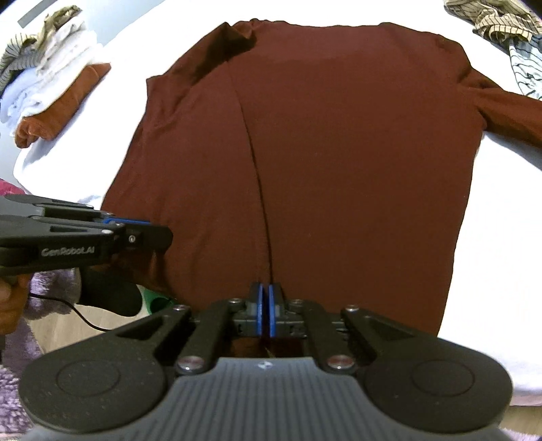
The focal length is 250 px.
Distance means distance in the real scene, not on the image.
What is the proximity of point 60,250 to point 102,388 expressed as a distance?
9.2cm

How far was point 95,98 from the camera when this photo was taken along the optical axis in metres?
0.396

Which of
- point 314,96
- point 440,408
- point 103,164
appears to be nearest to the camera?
point 440,408

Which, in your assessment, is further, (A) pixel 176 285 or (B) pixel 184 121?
(B) pixel 184 121

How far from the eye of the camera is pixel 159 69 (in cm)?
34.3

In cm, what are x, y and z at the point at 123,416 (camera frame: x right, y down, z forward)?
(-3.0, 3.8, 3.5)

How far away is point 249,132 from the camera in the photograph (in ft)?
0.701

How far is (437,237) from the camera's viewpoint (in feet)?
0.472

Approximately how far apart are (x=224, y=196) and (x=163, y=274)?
78mm

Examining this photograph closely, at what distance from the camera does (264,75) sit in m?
0.242

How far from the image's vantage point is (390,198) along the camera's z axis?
0.161 meters

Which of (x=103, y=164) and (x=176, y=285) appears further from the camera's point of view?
(x=103, y=164)

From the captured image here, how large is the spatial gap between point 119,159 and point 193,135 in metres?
0.118

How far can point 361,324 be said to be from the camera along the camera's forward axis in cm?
7.5

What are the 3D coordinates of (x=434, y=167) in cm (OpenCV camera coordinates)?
(12.5, -4.7, 15.8)

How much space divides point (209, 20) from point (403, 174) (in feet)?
1.742

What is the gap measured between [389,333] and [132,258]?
18.9 centimetres

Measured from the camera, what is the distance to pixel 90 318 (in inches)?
33.82

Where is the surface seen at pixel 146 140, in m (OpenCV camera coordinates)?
(-0.133, -0.098, 0.244)

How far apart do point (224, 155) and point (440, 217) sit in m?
0.178

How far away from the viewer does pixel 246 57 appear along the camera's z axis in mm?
262

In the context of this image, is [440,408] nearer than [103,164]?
Yes

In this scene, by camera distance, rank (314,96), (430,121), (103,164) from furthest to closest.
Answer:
(103,164), (314,96), (430,121)
